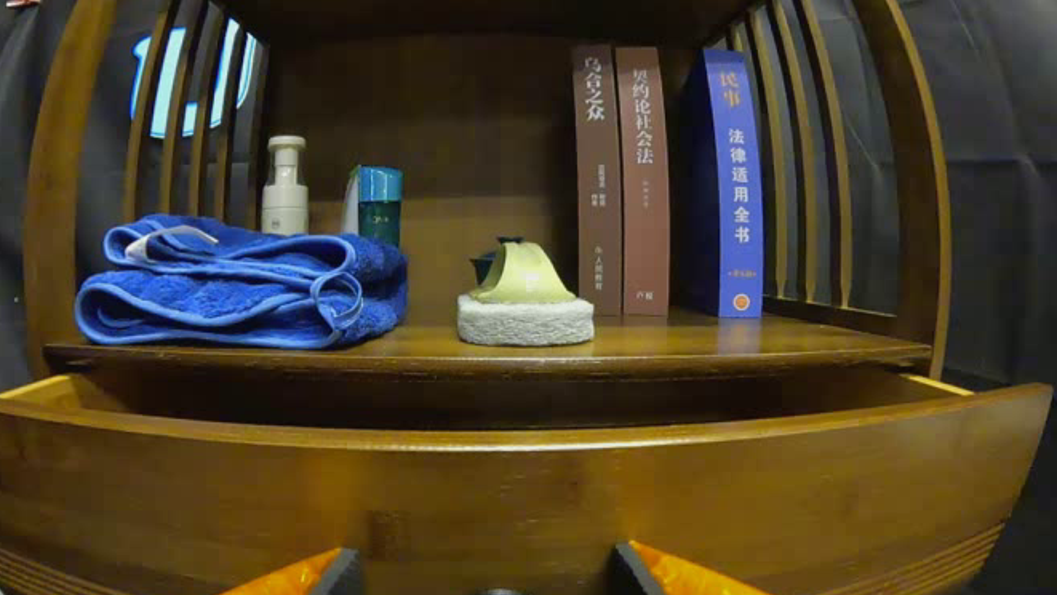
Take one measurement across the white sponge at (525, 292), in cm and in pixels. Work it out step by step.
True size ≈ 6.1 cm
Edge pixels: (464, 292), (573, 292)
Apparent size = 573 - 464 = 109 px
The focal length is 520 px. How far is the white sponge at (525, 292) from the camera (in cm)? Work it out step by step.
Depth = focal length × true size / apparent size = 520 × 6.1 / 109 = 29.1 cm
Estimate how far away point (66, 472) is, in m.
0.136
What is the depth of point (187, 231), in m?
0.264
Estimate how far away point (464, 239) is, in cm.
57.6
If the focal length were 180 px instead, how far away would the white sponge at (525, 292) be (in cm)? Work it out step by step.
Depth = focal length × true size / apparent size = 180 × 6.1 / 109 = 10.1 cm
